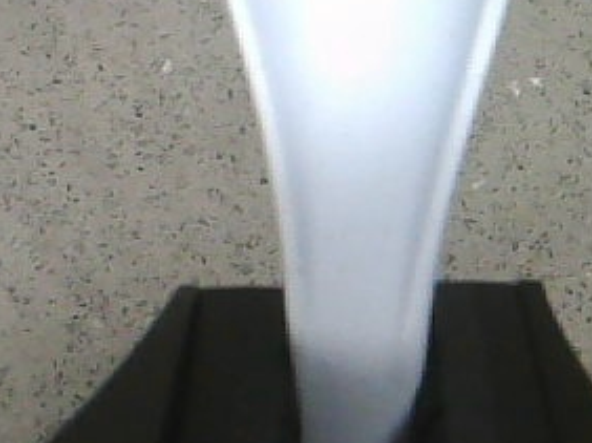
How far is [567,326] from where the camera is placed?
332mm

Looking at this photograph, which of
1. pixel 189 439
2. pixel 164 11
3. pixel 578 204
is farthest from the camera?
pixel 164 11

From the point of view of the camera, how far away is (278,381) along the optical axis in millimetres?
97

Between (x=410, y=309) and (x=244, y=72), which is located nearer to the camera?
(x=410, y=309)

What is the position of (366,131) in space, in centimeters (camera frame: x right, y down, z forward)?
(0.7, -0.9, 10.4)

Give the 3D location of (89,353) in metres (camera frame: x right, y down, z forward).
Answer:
(-0.064, 0.041, 0.336)

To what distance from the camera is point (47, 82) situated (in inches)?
14.44

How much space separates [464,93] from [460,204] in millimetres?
248

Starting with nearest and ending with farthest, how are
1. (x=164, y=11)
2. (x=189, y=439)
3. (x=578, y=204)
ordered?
1. (x=189, y=439)
2. (x=578, y=204)
3. (x=164, y=11)

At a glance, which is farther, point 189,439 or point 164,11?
point 164,11

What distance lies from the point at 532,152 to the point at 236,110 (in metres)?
0.10

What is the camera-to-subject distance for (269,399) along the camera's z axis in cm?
9.5

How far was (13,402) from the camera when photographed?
33.2cm

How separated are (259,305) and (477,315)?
0.87 inches

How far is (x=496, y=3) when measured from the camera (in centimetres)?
10.2

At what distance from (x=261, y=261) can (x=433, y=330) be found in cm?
24.2

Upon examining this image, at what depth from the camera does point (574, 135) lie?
353mm

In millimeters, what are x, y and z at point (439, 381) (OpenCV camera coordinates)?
(13, 14, 95)

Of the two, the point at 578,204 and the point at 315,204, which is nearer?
the point at 315,204

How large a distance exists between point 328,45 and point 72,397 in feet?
0.82

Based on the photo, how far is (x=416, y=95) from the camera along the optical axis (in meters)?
0.10

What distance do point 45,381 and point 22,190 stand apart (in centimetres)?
6.4

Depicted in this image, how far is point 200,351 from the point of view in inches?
3.98
